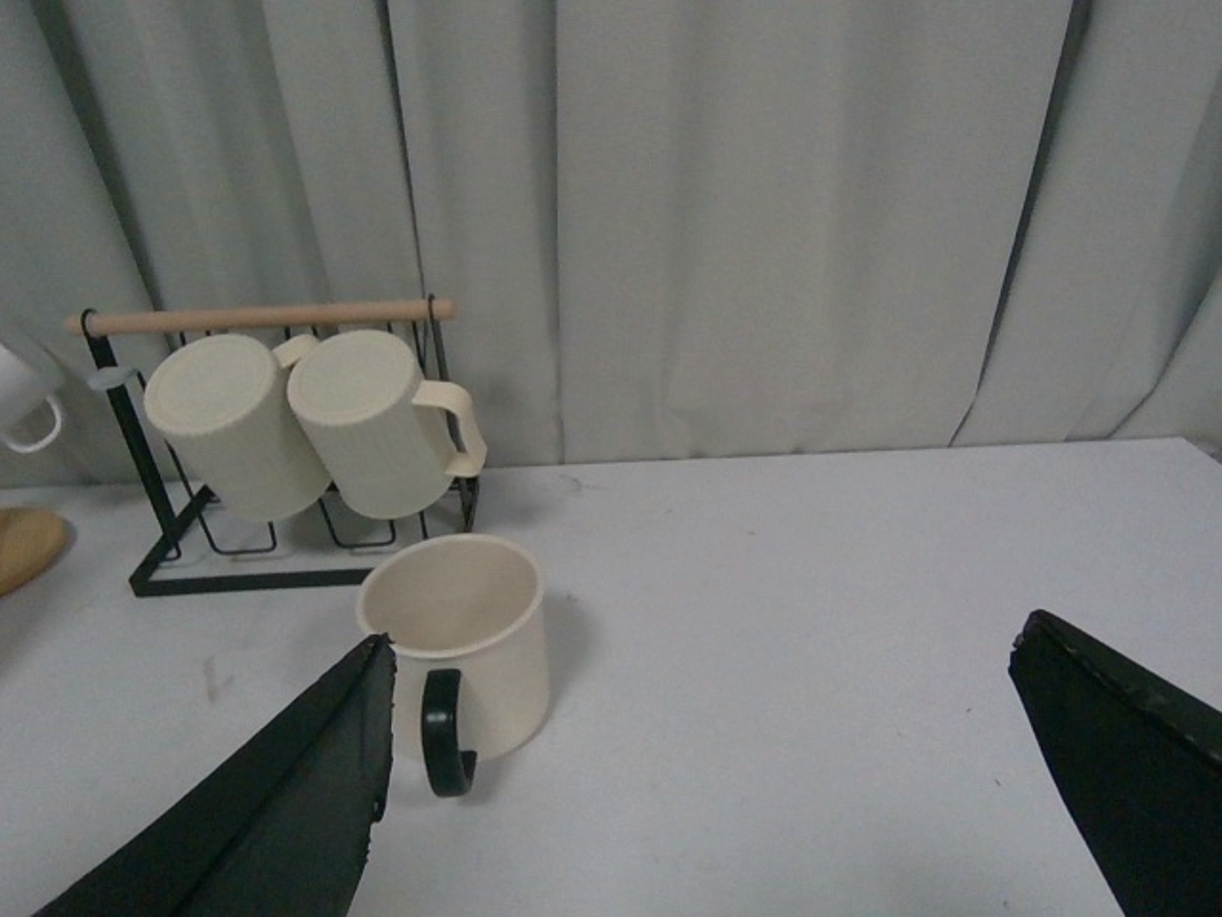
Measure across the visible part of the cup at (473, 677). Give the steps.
Actual span: about 11.8 cm
Edges: (431, 539), (497, 755)
Apparent span = sqrt((497 - 431)^2 + (755 - 539)^2) = 226 px
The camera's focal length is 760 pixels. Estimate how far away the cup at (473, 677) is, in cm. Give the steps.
Depth = focal length * actual span / apparent span = 760 * 11.8 / 226 = 39.7 cm
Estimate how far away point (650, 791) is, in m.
0.376
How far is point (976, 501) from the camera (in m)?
0.594
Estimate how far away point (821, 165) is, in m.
0.511
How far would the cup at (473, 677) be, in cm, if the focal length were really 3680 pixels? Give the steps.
Depth = focal length * actual span / apparent span = 3680 * 11.8 / 226 = 192.1 cm
